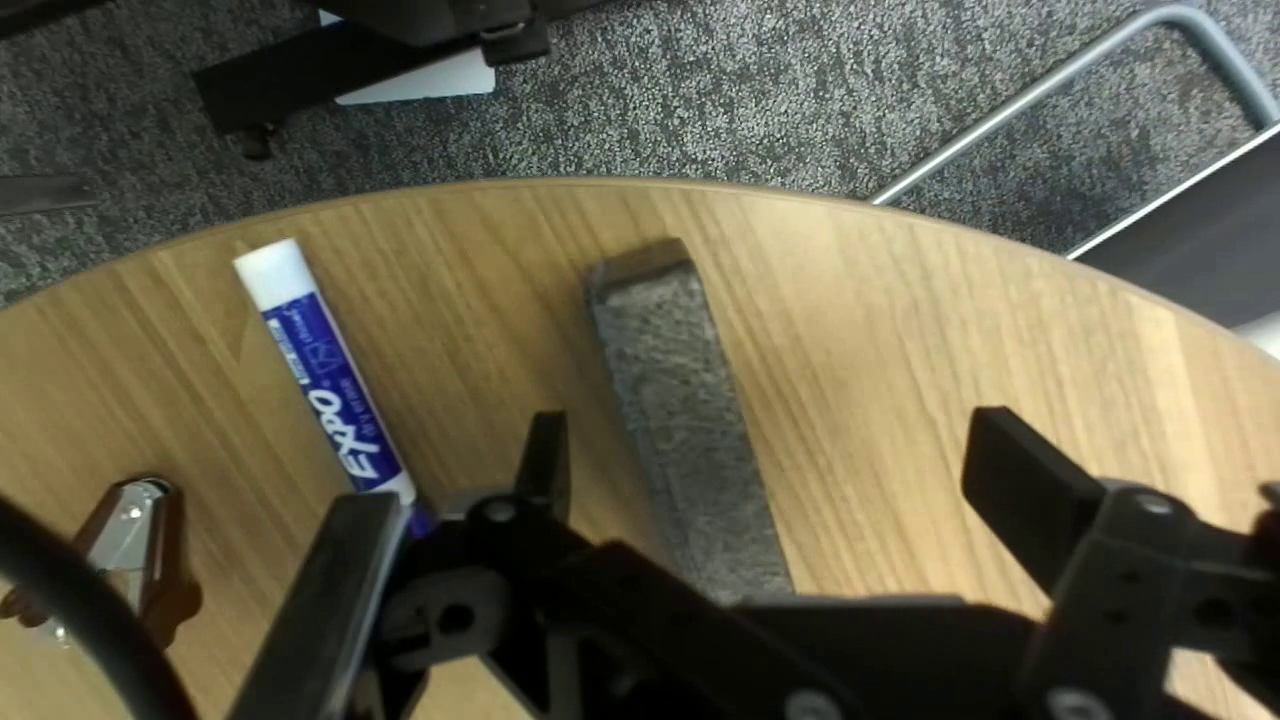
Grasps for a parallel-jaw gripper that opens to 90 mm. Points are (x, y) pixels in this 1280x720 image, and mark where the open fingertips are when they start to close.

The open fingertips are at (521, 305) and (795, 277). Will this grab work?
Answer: Yes

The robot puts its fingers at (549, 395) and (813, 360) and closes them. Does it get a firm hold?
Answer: Yes

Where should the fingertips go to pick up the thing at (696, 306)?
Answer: [[607, 434], [775, 388]]

